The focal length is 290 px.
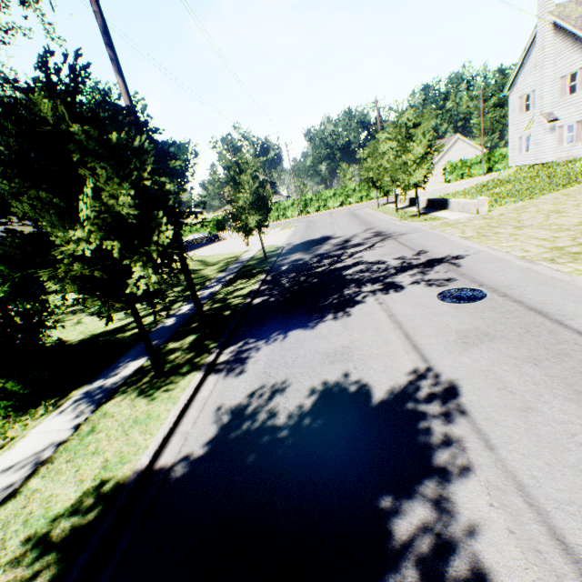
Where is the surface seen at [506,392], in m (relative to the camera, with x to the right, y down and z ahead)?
(3.15, 1.49, 4.27)

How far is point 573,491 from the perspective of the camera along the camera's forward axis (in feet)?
9.51

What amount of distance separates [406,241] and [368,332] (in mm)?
9660

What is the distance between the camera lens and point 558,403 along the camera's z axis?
3.89 metres

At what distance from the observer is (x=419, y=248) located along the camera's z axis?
1299 cm

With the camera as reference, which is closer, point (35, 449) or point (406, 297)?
point (35, 449)

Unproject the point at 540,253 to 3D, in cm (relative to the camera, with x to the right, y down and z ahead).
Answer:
(781, -118, 911)

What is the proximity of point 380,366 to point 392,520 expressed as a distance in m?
2.74

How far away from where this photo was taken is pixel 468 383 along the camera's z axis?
4602mm

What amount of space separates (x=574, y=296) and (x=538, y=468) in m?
4.98

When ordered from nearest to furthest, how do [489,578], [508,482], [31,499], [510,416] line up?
1. [489,578]
2. [508,482]
3. [510,416]
4. [31,499]

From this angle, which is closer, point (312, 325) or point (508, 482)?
point (508, 482)

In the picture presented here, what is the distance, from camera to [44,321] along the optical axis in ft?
23.9

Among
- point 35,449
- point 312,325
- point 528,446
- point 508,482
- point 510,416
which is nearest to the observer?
point 508,482

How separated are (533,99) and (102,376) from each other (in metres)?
37.4

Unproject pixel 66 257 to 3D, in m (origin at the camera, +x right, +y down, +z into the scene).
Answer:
(-3.76, -0.56, 4.88)

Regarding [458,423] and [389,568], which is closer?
[389,568]

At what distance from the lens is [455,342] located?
5723 mm

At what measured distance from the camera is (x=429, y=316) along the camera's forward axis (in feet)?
22.8

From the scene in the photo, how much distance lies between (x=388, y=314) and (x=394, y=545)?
5283 millimetres

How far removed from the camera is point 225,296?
12203 millimetres

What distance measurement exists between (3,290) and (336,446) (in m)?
8.38

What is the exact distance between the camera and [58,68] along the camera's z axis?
194 inches
